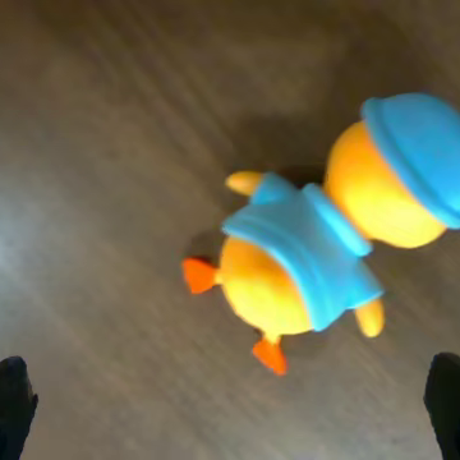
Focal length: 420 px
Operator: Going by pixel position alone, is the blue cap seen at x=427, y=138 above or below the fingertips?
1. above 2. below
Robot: 1. above
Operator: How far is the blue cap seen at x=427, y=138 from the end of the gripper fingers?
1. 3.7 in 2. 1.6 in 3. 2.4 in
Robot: 1. 3.7 in
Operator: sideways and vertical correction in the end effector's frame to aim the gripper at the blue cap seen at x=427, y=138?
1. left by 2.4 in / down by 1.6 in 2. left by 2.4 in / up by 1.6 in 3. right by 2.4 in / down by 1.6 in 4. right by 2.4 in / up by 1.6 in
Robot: 4. right by 2.4 in / up by 1.6 in
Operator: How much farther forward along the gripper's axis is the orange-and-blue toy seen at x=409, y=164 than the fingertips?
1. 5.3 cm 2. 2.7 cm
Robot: 1. 5.3 cm
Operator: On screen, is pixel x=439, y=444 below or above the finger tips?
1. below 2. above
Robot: 1. below
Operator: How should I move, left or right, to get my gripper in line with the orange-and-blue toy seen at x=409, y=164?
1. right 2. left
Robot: 1. right
